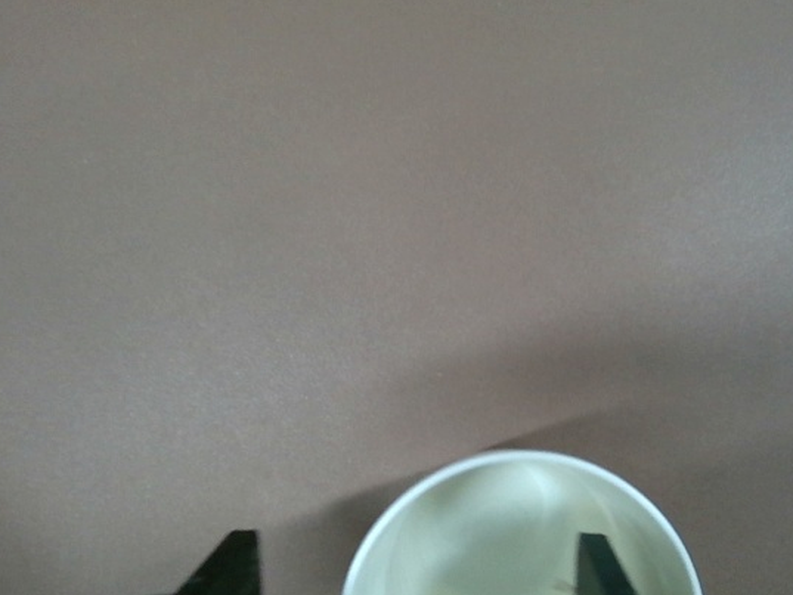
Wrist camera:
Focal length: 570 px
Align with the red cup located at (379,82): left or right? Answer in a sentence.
I can't find the red cup in this picture.
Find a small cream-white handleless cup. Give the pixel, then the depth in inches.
(516,583), 7.8 inches
